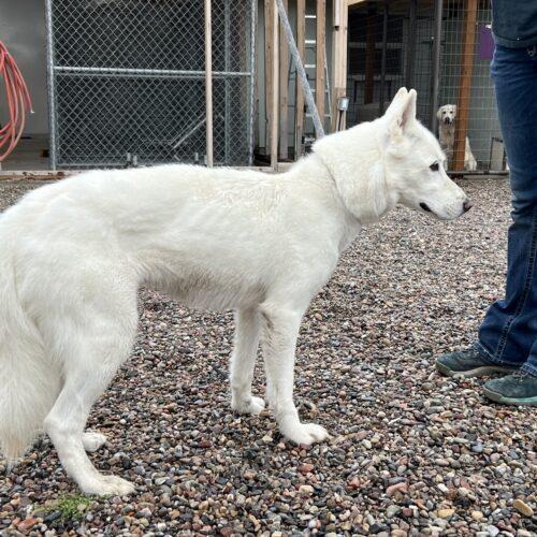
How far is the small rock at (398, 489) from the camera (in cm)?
237.1
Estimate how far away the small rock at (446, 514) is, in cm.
224.6
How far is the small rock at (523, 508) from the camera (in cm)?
226.4
